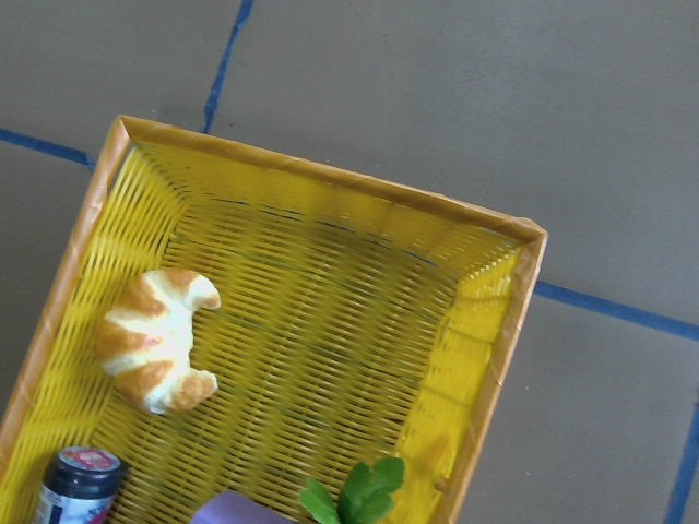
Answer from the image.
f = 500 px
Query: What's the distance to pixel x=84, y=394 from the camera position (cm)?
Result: Roughly 36 cm.
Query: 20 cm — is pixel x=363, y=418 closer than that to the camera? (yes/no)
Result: No.
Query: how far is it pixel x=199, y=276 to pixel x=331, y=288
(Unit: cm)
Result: Roughly 9 cm.
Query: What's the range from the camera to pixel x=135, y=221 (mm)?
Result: Roughly 355 mm.
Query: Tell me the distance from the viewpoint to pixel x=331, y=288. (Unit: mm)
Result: Roughly 363 mm.
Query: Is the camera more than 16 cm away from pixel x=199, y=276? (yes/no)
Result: Yes.
